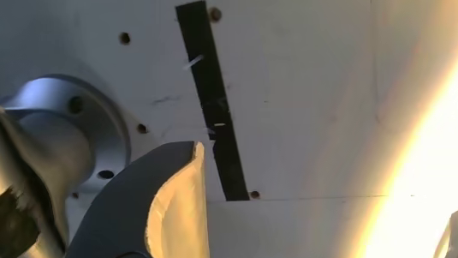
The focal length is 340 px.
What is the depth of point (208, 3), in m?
0.20
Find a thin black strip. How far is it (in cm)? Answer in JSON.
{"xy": [193, 20], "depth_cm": 20.9}
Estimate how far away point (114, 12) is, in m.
0.22
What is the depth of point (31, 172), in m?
0.21
